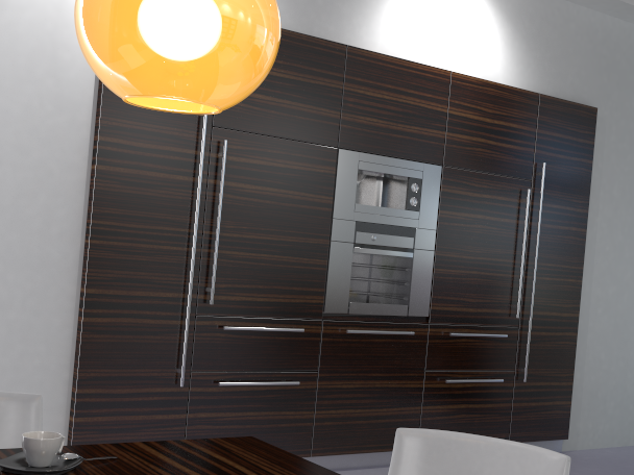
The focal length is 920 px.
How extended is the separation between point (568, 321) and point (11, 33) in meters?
4.11

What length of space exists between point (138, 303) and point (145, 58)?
3331 millimetres

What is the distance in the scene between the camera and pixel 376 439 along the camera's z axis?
5589 mm

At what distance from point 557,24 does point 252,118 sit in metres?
2.56

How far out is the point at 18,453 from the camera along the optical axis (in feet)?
6.67

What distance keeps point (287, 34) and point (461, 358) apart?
2.34 metres

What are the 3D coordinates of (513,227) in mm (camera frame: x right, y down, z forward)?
(1321, -67, 6148)

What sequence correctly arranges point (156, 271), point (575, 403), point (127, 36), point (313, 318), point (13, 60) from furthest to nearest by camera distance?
point (575, 403) → point (313, 318) → point (156, 271) → point (13, 60) → point (127, 36)

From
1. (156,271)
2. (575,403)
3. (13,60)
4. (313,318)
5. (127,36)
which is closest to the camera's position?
(127,36)

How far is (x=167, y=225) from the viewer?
481cm

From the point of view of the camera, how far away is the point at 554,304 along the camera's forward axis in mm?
6387

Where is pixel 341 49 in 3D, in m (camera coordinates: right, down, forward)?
(0.14, -1.08, 5.35)

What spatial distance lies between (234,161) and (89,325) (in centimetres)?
114

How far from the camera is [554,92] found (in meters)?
6.39

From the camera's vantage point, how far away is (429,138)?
573 centimetres

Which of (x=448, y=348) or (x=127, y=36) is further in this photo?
(x=448, y=348)

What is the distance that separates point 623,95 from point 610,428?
2517mm

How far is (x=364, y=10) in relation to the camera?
18.1 ft

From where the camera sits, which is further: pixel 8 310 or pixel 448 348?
pixel 448 348

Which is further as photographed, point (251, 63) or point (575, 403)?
point (575, 403)

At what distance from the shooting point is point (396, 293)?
5.63 metres

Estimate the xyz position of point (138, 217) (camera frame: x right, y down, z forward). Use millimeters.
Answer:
(-896, -101, 4727)

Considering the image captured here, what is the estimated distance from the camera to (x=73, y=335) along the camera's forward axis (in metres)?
4.64
